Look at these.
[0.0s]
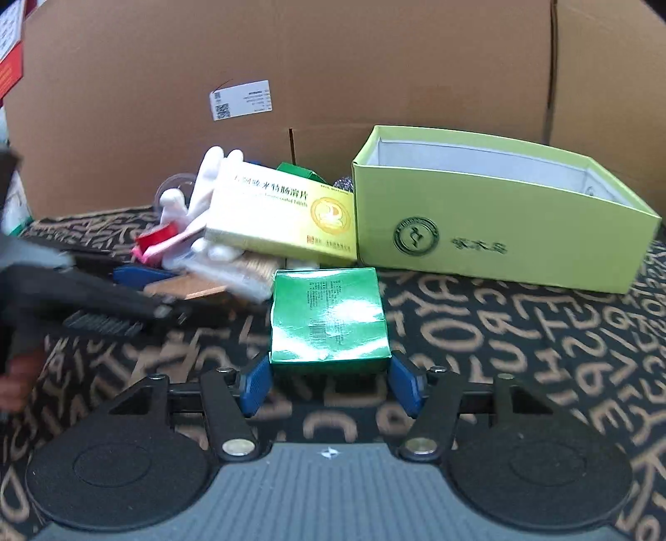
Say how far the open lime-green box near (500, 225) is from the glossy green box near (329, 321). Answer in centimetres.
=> 15.3
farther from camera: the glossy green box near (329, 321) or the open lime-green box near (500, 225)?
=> open lime-green box
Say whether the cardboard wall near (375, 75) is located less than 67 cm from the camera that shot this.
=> yes
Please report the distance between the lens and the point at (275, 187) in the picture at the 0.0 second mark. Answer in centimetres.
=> 23.1
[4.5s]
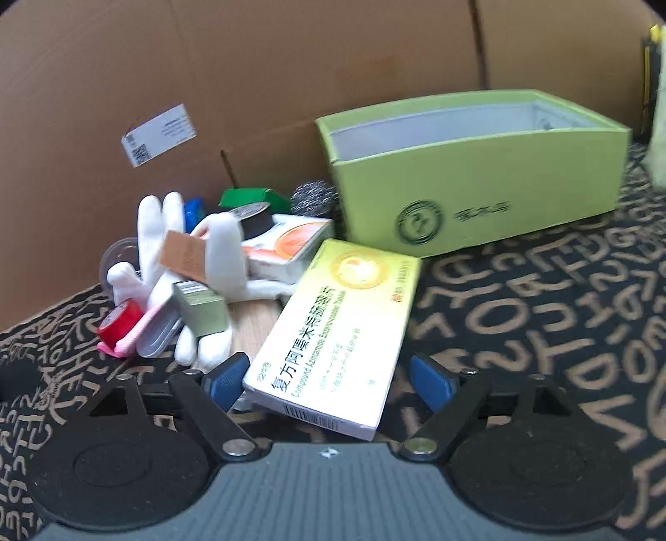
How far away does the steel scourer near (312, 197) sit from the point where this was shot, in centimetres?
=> 26.0
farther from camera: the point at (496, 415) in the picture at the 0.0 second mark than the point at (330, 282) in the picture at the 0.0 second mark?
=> no
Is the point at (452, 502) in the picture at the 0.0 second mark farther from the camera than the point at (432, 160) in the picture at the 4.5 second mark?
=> no
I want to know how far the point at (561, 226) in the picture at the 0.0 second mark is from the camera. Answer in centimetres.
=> 18.3
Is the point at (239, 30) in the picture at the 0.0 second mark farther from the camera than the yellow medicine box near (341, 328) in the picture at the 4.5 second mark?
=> yes
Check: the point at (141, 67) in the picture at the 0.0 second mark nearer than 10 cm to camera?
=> no
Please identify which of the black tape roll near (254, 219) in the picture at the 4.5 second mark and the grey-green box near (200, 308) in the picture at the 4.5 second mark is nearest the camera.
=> grey-green box
